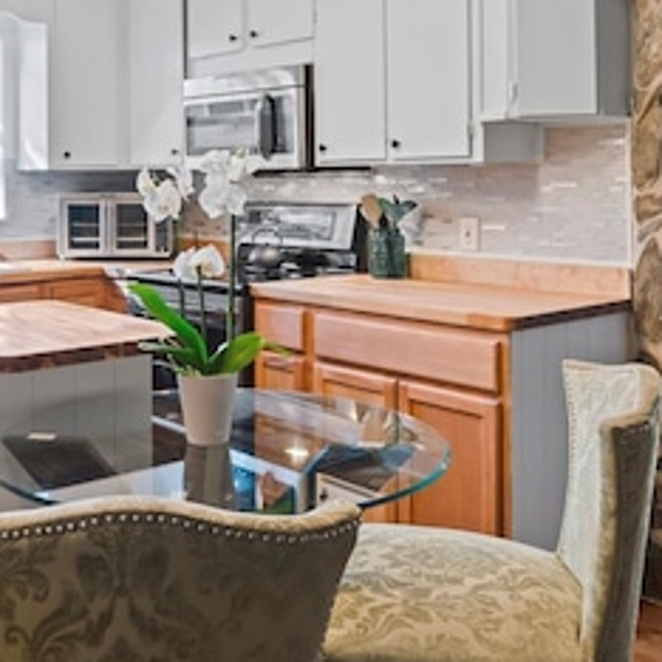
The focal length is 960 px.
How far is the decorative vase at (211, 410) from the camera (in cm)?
187.2
